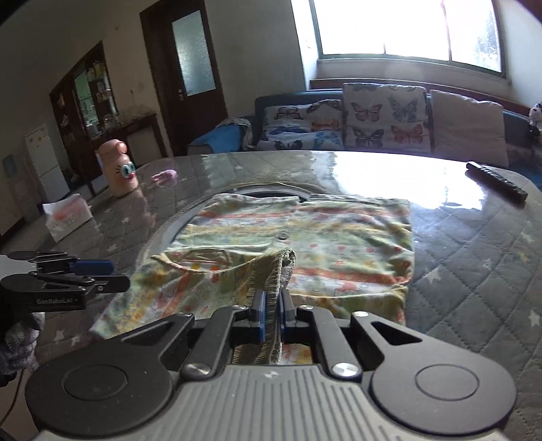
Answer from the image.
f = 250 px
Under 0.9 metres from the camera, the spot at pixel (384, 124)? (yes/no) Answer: No
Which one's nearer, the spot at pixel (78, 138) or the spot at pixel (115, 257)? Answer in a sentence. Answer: The spot at pixel (115, 257) is nearer.
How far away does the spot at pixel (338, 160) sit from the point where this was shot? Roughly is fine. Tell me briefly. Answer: Around 0.5 metres.
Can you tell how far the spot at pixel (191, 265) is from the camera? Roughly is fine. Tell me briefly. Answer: Around 0.3 metres.
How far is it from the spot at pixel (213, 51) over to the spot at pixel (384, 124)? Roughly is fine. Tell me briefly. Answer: Around 1.6 metres.
